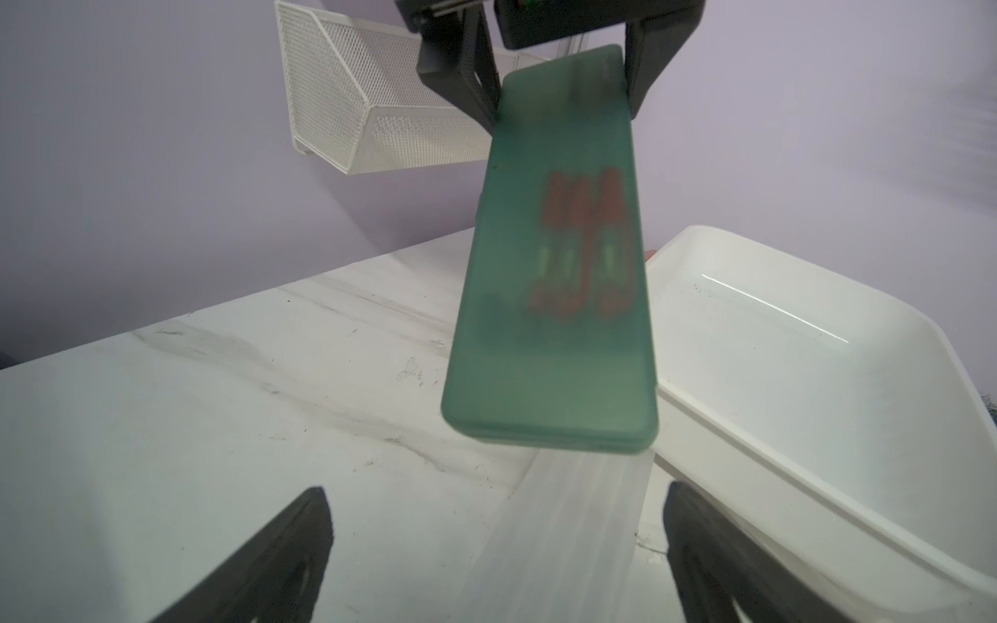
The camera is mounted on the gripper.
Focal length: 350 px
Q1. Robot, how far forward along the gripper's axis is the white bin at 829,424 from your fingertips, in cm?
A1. Estimated 18.2 cm.

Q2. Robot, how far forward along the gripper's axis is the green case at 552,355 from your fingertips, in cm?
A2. Estimated 3.6 cm.

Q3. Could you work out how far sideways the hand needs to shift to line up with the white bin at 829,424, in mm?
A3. It comes to 309 mm to the right.

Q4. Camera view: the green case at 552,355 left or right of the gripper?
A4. Should be right.

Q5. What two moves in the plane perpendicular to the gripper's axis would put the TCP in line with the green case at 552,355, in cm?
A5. You'd move 1.9 cm to the right and 2.0 cm up.

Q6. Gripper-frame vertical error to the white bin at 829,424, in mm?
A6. In the gripper's frame, the vertical correction needed to align with the white bin at 829,424 is 149 mm down.

